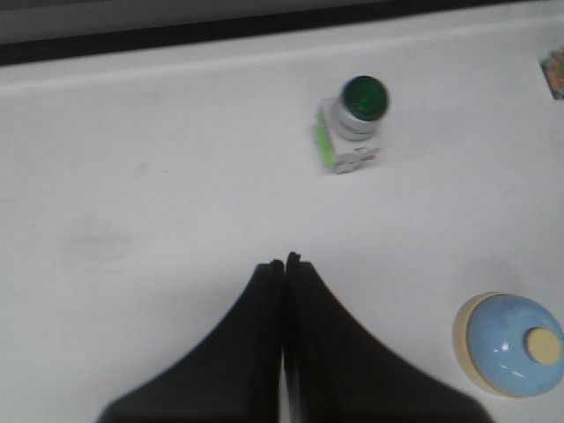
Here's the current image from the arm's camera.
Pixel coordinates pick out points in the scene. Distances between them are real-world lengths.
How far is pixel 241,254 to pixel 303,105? about 116 mm
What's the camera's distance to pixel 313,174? about 296 mm
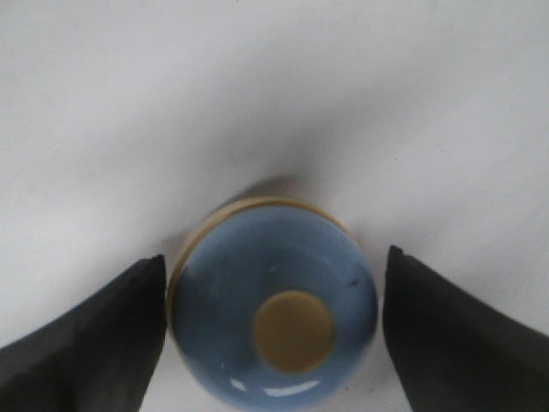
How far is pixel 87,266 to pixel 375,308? about 97 mm
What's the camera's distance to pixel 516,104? about 168 mm
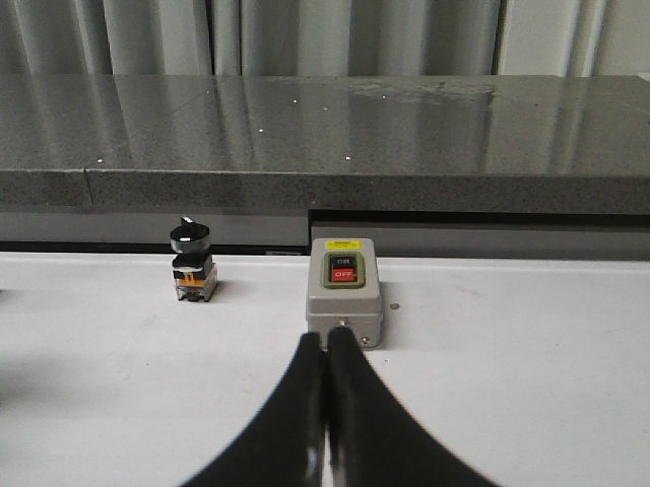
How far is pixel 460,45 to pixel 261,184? about 757 mm
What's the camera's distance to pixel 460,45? about 1066 mm
